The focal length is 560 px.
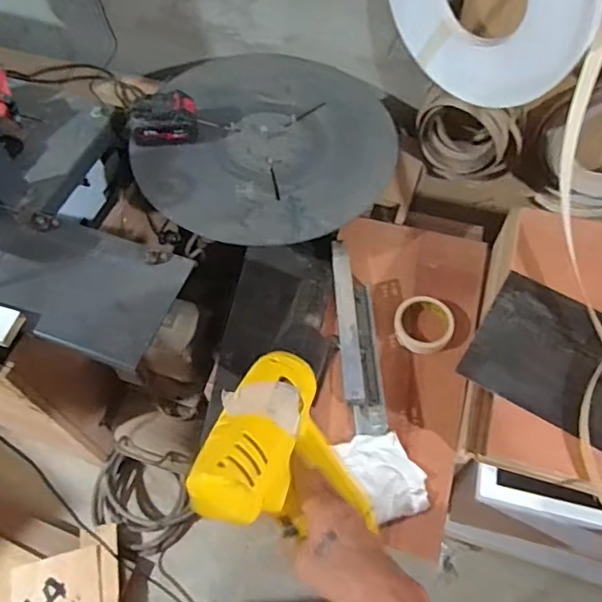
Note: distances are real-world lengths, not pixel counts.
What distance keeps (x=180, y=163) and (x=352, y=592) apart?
29.80 inches

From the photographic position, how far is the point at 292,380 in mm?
554

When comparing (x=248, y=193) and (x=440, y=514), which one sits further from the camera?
(x=248, y=193)

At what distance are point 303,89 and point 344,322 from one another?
496 mm

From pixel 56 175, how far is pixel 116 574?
894 millimetres

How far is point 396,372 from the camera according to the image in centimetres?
89.8

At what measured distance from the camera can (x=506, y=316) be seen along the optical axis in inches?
30.34

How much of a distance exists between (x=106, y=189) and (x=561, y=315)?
0.90m

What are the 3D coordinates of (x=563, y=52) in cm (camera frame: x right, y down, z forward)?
(37.7, -35.7, 79.7)

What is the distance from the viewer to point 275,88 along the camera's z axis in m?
1.10

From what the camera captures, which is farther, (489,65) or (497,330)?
(489,65)

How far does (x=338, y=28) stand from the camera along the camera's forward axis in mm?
1100

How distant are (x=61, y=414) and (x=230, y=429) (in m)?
0.73

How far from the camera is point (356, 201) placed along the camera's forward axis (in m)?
0.95

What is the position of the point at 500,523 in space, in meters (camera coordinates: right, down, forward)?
(0.471, 0.525, 1.309)

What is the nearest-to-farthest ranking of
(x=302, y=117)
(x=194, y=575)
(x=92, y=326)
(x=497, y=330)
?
(x=497, y=330), (x=92, y=326), (x=302, y=117), (x=194, y=575)

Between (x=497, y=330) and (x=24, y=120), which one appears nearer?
(x=497, y=330)

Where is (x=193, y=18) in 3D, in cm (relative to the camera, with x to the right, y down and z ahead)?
(-21.8, -57.6, 113.3)

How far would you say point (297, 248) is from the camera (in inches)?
40.09

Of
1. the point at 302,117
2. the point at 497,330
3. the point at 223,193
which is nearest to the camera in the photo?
the point at 497,330

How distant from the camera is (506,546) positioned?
1.33m

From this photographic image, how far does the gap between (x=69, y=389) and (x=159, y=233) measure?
1.367 feet

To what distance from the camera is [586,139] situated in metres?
1.10
